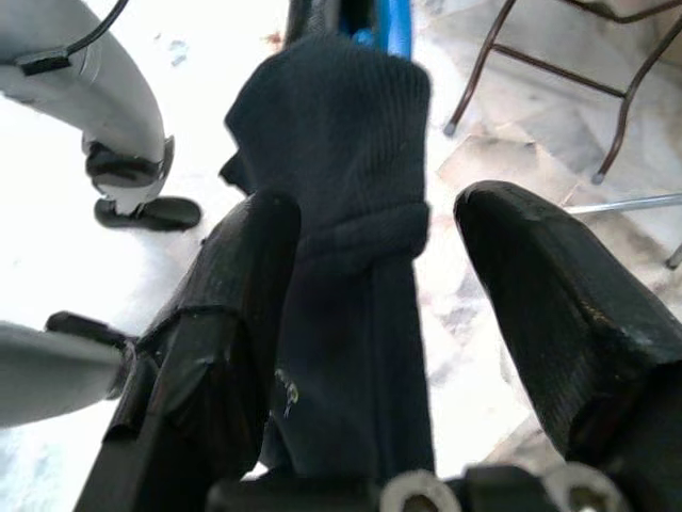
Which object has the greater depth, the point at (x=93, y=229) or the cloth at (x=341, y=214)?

the point at (x=93, y=229)

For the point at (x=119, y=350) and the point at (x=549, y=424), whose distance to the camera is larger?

the point at (x=119, y=350)

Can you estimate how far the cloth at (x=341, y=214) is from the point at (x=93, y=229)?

85.3 cm

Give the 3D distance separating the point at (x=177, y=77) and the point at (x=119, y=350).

68.7 cm

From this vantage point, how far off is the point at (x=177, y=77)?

93.9 cm

